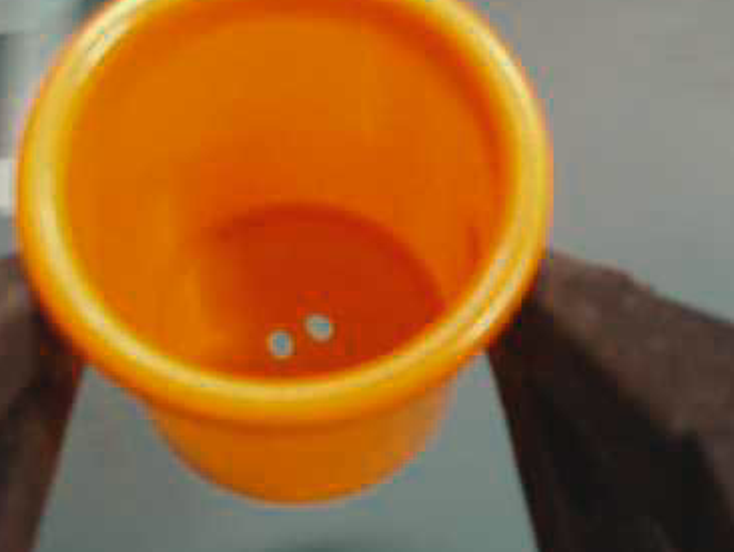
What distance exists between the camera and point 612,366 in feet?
0.384

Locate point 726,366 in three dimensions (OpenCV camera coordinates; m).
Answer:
(0.031, 0.008, 0.111)

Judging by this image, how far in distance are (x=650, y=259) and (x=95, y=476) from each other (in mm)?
109

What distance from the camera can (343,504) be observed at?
8.53 inches

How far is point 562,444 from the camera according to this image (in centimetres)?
13.9

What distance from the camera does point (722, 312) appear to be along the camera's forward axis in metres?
0.238

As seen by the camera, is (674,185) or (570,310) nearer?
(570,310)

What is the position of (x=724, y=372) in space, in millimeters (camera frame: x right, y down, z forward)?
(30, 8, 110)

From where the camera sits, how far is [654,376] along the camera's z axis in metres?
0.110

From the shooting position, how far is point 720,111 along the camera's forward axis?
26.2cm

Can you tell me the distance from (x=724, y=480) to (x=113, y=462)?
5.67 inches

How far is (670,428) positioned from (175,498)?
0.128 metres

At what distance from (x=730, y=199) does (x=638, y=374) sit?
14.8 centimetres

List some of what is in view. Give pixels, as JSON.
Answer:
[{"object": "cup", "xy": [281, 217]}]

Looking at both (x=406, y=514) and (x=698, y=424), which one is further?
(x=406, y=514)

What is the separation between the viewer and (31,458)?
0.143 m

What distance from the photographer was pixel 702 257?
0.800ft

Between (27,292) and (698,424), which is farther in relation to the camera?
(27,292)
